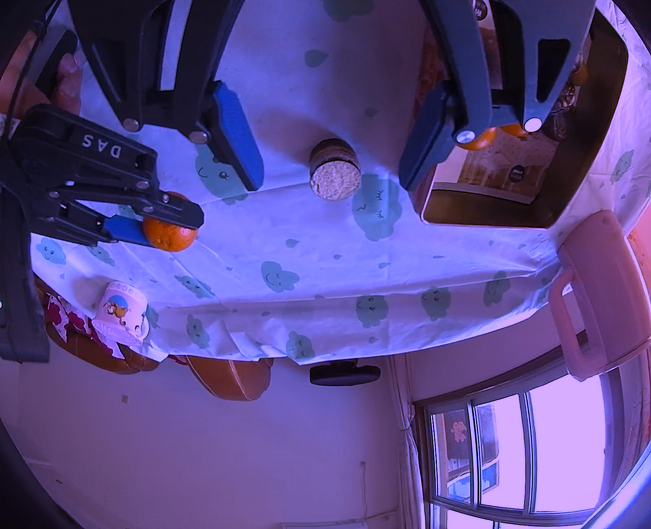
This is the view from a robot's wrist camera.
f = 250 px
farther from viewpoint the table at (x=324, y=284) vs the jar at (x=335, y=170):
The table.
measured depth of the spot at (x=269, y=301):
34.0 cm.
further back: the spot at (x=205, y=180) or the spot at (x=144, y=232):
The spot at (x=205, y=180).
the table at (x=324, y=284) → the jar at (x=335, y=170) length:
18.3 cm.
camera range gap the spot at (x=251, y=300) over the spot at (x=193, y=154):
17.9 cm.
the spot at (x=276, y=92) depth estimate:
13.0 cm.
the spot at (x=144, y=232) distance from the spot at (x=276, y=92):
13.6 cm.
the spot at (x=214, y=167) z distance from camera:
16.9 cm.
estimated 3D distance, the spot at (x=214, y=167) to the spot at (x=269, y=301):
21.9 cm.
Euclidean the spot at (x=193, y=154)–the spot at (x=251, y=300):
22.9 cm.
